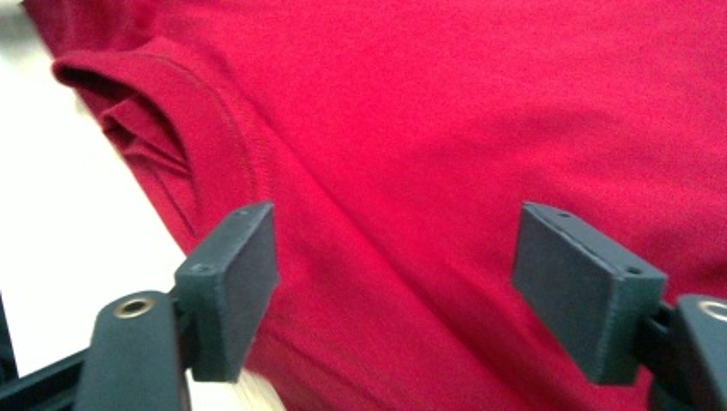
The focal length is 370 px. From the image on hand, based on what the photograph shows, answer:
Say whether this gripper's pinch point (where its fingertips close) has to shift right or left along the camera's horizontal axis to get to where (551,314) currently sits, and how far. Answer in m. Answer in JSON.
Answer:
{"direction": "right", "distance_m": 0.034}

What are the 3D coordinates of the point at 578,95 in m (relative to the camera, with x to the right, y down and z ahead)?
(0.112, -0.057, 0.192)

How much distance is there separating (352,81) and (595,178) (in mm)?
134

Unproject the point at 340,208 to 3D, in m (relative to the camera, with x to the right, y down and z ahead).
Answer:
(-0.010, 0.001, 0.164)

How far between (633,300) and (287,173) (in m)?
0.135

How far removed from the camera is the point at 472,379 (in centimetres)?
9.8

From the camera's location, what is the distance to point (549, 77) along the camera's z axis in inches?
8.00

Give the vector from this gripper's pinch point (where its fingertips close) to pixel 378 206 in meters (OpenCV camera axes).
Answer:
(-0.002, -0.006, 0.050)

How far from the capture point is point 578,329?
0.076 meters

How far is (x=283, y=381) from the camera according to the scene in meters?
0.104

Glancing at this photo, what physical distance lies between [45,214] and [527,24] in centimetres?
28.3

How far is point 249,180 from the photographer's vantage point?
16.6 centimetres

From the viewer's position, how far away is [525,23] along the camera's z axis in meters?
0.237

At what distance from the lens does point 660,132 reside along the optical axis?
0.172 metres

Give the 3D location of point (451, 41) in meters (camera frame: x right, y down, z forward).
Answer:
(0.055, -0.101, 0.230)

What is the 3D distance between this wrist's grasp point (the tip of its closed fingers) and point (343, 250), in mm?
30

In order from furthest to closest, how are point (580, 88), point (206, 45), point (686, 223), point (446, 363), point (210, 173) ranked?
point (206, 45) > point (580, 88) > point (210, 173) > point (686, 223) > point (446, 363)

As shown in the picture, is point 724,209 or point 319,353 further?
point 724,209

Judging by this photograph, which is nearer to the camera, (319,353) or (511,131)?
(319,353)

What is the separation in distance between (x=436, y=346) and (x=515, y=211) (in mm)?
73

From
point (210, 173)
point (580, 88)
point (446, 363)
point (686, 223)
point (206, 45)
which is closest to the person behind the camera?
point (446, 363)

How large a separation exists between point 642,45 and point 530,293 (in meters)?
0.208

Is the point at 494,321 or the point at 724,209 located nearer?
the point at 494,321

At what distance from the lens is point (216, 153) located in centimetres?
17.1

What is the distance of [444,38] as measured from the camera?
233mm

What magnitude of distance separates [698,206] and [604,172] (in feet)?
0.119

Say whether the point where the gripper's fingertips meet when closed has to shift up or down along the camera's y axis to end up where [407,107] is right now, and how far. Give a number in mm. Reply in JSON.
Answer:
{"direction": "up", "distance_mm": 58}
